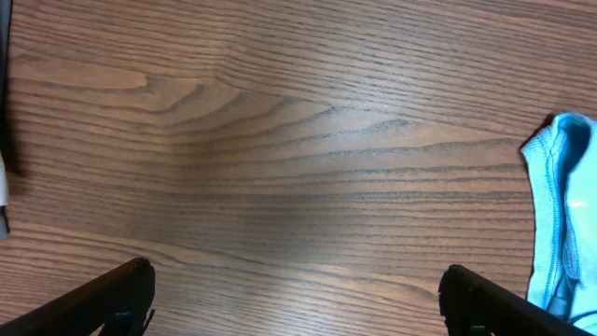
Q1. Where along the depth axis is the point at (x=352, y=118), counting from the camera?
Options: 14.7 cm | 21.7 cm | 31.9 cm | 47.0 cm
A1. 21.7 cm

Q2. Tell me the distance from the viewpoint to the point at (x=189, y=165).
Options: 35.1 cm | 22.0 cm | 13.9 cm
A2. 22.0 cm

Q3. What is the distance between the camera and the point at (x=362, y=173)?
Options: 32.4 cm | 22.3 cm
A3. 22.3 cm

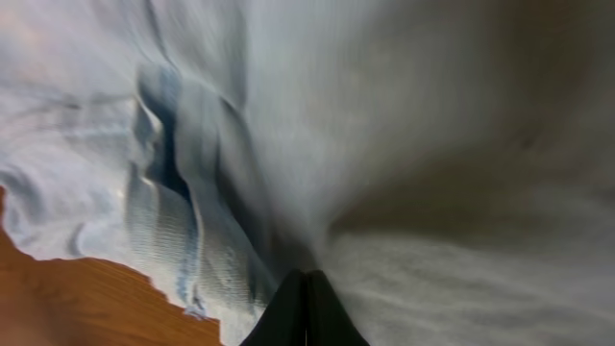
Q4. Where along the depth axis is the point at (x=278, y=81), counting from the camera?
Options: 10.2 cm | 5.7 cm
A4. 10.2 cm

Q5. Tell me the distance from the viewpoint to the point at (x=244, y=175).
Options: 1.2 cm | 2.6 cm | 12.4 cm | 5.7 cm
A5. 12.4 cm

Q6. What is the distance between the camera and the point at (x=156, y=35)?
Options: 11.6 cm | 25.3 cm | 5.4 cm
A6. 11.6 cm

